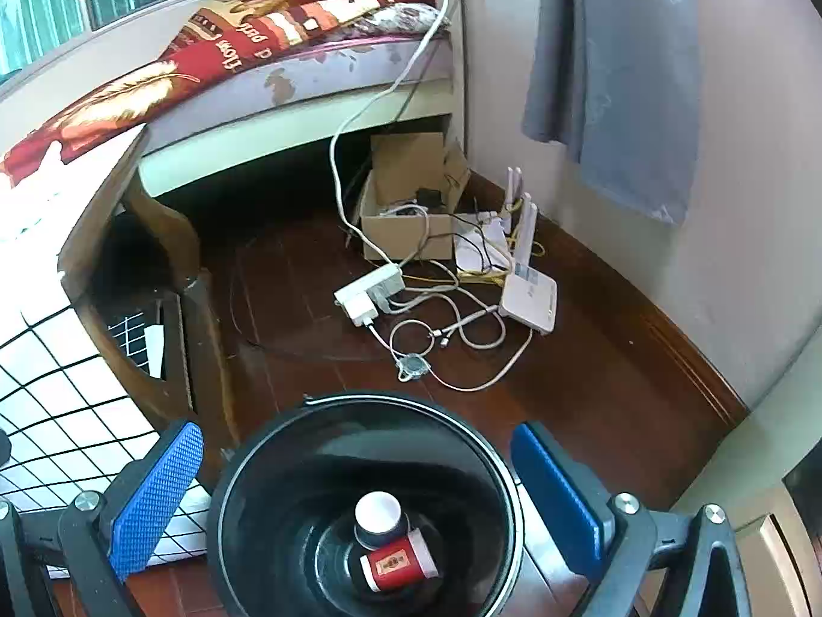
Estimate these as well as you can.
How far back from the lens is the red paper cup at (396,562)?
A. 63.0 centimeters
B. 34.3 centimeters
B
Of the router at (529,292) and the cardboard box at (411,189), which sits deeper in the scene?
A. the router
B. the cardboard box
B
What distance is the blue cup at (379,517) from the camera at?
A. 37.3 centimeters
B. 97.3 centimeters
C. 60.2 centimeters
A
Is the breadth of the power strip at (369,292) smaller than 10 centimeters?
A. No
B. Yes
B
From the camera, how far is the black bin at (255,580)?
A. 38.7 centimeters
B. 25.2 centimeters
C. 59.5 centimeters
B
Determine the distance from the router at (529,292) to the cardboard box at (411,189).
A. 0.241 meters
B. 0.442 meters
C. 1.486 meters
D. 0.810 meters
B
